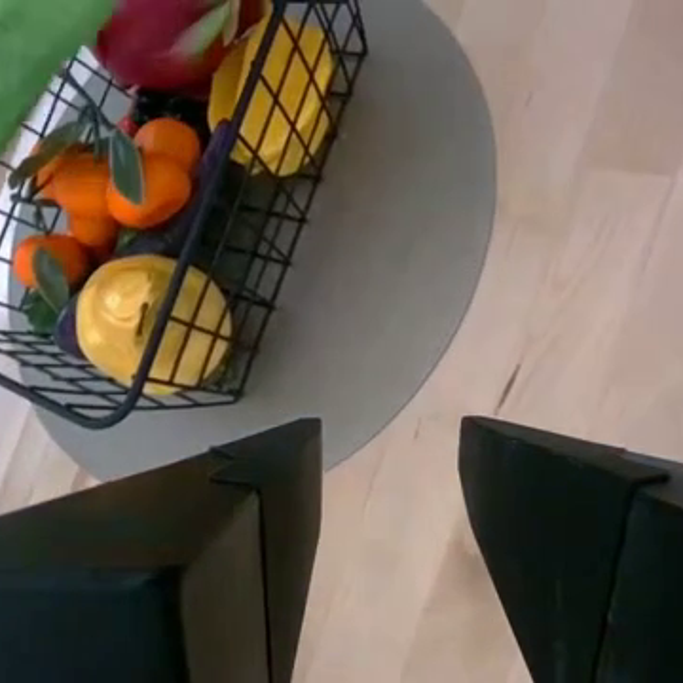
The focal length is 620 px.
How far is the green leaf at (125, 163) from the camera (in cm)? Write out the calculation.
Real size ≈ 3.3 cm
Edge pixels: (123, 133), (128, 199)
Size in the image = √((128 - 123)² + (199 - 133)²) = 66 px
Distance from the camera = focal length × real size / size in the image = 620 × 3.3 / 66 = 31.0 cm
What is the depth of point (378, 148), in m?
0.390
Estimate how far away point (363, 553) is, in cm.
33.3
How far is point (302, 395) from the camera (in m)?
0.369
